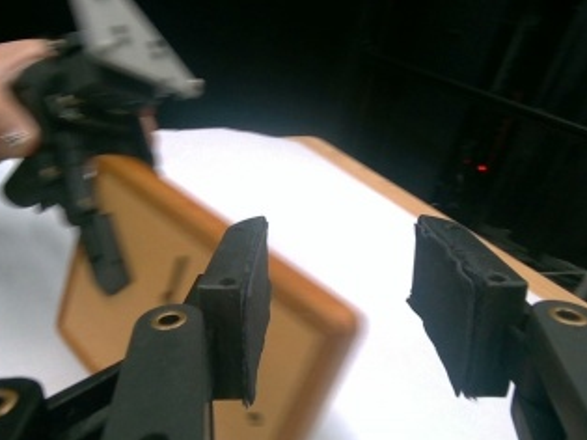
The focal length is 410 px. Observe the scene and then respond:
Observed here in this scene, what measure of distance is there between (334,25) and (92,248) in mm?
1320

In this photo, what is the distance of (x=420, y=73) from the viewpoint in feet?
4.24

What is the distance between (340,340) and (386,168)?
1689 mm

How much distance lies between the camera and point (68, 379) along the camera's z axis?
0.769ft

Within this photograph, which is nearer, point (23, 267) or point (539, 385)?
point (539, 385)

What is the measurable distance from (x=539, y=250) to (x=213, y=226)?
220.9cm

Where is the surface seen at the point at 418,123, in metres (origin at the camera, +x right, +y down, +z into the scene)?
(0.507, -0.389, 1.622)

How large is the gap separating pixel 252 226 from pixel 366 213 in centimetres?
41.7

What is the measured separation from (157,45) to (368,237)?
0.30 m

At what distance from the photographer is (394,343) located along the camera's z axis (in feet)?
1.03

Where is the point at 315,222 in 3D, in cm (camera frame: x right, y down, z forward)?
(2.5, 0.3, 45.2)

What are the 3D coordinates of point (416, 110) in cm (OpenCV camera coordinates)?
(49.6, -43.8, 161.0)

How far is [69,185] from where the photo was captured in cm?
21.3

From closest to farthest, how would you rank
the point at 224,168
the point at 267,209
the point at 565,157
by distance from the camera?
the point at 267,209 < the point at 224,168 < the point at 565,157

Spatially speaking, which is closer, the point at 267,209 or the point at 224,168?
the point at 267,209

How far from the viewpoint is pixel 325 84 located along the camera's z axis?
1420mm

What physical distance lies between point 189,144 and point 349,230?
26.2 centimetres

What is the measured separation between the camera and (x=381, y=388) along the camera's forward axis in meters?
0.28

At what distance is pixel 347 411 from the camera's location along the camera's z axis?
0.834 feet

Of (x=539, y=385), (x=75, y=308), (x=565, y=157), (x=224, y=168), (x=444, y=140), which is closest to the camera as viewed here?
(x=539, y=385)

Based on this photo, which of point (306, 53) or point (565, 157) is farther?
point (565, 157)

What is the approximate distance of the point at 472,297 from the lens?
71mm

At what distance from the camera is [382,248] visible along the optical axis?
17.16 inches
